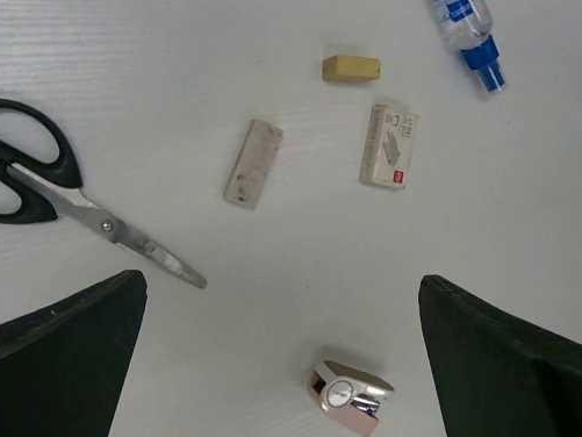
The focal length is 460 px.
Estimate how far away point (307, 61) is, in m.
0.295
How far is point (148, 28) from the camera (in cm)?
25.6
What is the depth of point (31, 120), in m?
0.241
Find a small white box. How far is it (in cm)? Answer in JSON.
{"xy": [390, 147], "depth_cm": 31.2}
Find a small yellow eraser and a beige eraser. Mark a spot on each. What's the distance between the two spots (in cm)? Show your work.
Small yellow eraser: pixel (350, 67), depth ~ 28.5 cm
Beige eraser: pixel (252, 164), depth ~ 28.2 cm
Difference across the image ~ 8.6 cm
Depth difference = 28.5 - 28.2 = 0.3 cm
Total distance = sqrt(difference across the image**2 + depth difference**2) = sqrt(8.6**2 + 0.3**2) = 8.6 cm
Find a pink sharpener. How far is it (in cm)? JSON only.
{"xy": [350, 395], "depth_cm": 31.9}
